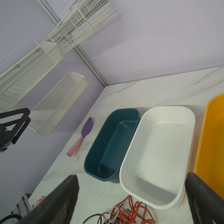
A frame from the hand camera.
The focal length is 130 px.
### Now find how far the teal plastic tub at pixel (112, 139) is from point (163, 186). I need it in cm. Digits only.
26.4

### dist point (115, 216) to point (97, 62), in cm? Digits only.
75.2

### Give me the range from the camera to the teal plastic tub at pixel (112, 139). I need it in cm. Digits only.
52.6

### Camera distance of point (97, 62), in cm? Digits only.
83.1

